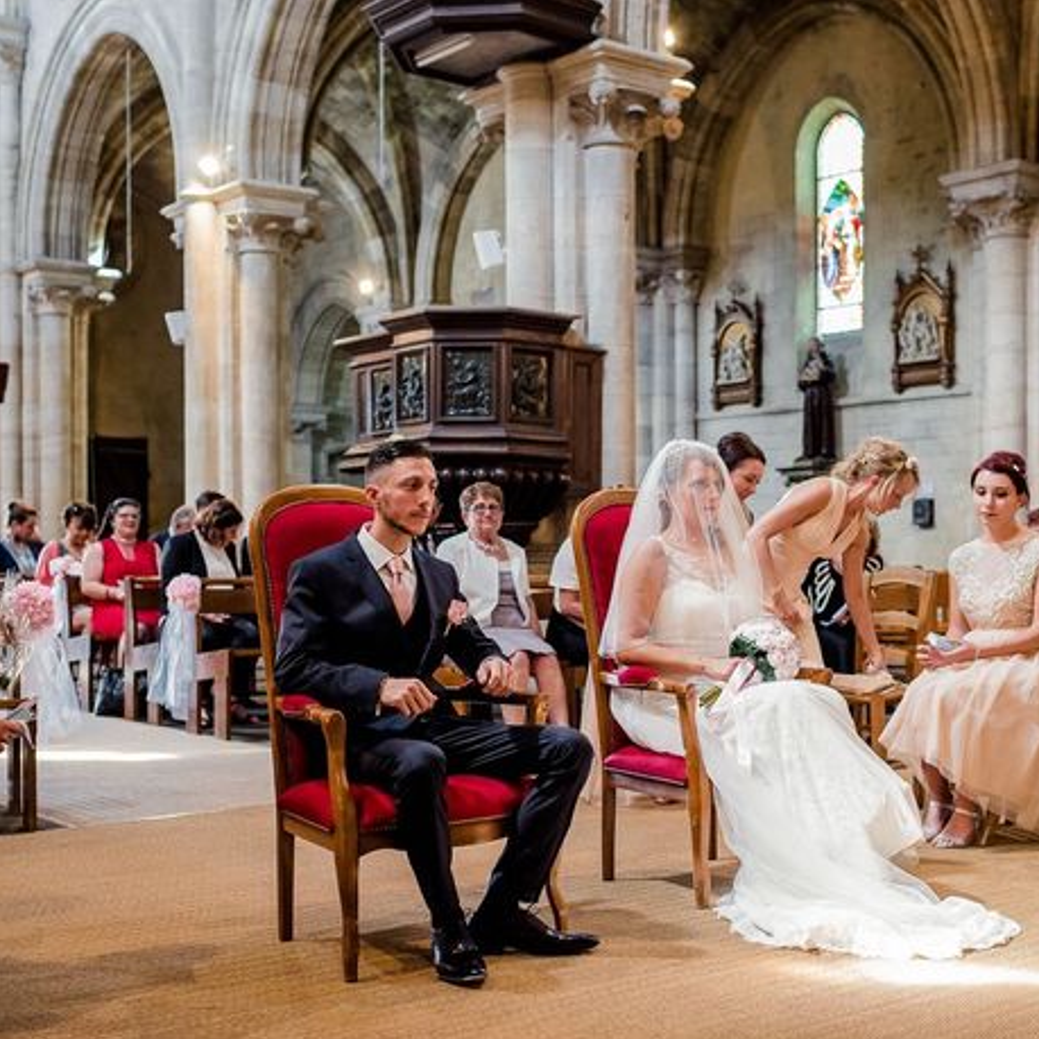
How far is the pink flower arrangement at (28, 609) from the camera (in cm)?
562.1
